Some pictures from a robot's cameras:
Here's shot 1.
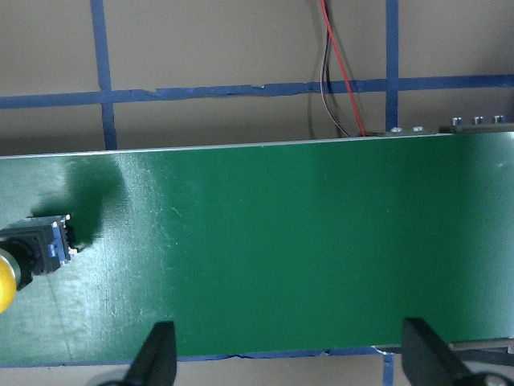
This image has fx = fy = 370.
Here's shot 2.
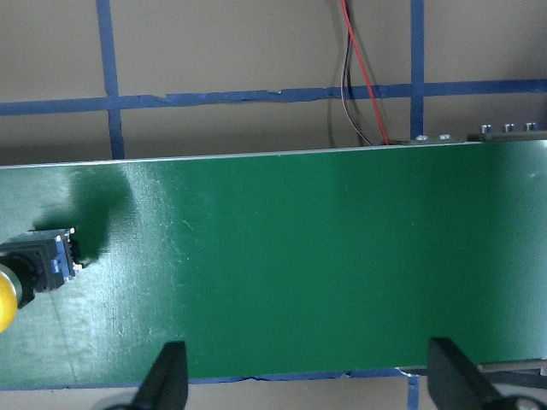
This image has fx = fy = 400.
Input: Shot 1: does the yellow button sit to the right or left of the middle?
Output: Left
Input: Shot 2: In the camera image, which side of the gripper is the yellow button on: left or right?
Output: Left
